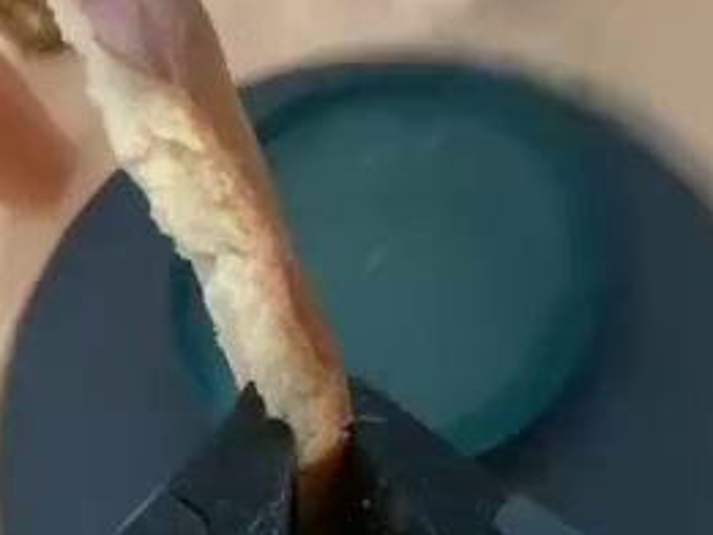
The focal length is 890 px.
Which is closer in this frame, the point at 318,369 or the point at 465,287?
the point at 318,369

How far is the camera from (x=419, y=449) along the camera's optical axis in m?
0.09

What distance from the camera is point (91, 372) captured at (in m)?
0.45

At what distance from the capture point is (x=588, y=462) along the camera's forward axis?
385 mm

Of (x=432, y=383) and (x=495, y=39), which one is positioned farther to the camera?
(x=495, y=39)

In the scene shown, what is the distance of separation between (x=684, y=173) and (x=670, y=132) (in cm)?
2.2

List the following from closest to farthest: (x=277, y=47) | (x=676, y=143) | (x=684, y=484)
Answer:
(x=684, y=484), (x=676, y=143), (x=277, y=47)

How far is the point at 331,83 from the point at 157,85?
398 millimetres

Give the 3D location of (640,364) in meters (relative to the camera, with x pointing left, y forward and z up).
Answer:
(-0.117, 0.395, -0.041)

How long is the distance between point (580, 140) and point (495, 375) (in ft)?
0.40

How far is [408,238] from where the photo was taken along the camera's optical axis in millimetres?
432

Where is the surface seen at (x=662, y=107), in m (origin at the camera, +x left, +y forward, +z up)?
(-0.139, 0.435, 0.074)

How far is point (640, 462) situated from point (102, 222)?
0.975ft

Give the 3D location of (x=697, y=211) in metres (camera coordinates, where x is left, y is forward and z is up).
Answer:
(-0.146, 0.411, 0.025)

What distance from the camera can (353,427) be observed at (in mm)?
92

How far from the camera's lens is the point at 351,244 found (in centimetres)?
43.9

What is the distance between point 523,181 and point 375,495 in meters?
0.36

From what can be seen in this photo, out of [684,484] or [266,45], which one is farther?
[266,45]

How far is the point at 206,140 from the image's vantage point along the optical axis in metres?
0.09

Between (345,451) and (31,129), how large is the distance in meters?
0.43

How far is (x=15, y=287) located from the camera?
0.49 m

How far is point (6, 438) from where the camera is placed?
1.488ft

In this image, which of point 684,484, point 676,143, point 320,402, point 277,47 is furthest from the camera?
point 277,47
